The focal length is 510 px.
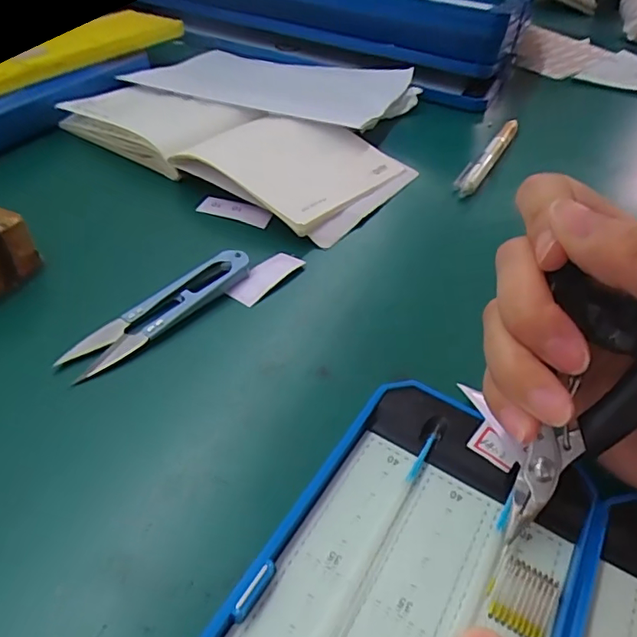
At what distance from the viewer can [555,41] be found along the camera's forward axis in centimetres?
62.7

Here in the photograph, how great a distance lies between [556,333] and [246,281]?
0.528 ft

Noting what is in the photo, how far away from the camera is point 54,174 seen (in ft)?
1.296

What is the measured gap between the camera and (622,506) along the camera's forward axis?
182 mm

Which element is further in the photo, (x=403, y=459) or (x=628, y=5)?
(x=628, y=5)

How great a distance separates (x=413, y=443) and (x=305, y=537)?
2.19 inches

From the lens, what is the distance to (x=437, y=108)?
0.488 m

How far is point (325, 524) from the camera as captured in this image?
0.576 feet

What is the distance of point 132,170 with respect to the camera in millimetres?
364

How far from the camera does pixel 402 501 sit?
18.3 cm

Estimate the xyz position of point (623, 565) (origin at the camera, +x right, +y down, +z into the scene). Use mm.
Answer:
(102, 82, 171)

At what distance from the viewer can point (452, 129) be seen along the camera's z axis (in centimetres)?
47.8

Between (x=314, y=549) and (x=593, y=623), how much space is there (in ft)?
0.292

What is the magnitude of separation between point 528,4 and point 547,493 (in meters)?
0.555

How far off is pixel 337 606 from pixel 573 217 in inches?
5.41

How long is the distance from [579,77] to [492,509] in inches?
21.70

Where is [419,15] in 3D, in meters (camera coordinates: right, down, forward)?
(0.097, -0.290, 0.492)

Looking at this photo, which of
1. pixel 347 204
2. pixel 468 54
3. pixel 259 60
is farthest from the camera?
pixel 259 60

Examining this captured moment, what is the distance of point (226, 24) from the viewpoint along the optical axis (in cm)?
57.9

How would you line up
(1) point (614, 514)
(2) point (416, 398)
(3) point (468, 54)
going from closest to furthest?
(1) point (614, 514) → (2) point (416, 398) → (3) point (468, 54)

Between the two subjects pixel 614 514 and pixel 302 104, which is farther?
pixel 302 104

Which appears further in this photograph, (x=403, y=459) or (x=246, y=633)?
(x=403, y=459)

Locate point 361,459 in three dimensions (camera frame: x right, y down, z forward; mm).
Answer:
(16, 54, 195)
